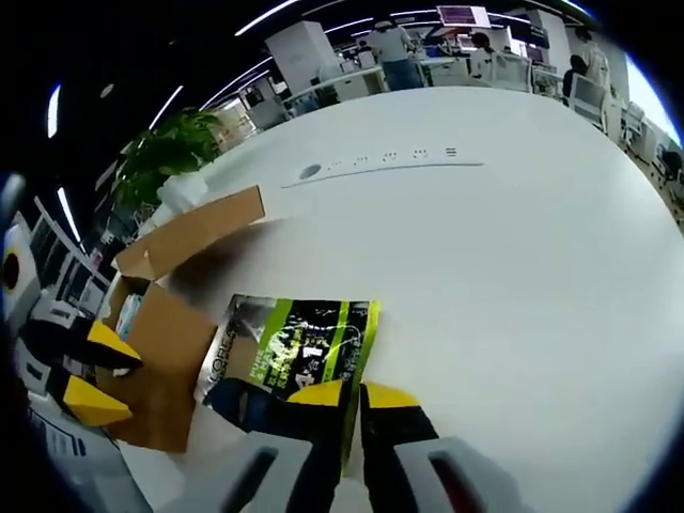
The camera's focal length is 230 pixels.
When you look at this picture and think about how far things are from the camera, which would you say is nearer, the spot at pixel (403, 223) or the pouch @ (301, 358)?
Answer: the pouch @ (301, 358)
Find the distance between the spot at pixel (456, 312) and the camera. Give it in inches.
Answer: 5.3 inches
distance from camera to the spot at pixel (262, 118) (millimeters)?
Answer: 2485 millimeters
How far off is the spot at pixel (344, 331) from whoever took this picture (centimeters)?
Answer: 15.2 centimeters
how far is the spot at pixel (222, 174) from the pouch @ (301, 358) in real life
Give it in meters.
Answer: 0.712 meters
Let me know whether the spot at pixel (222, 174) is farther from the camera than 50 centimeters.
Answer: yes
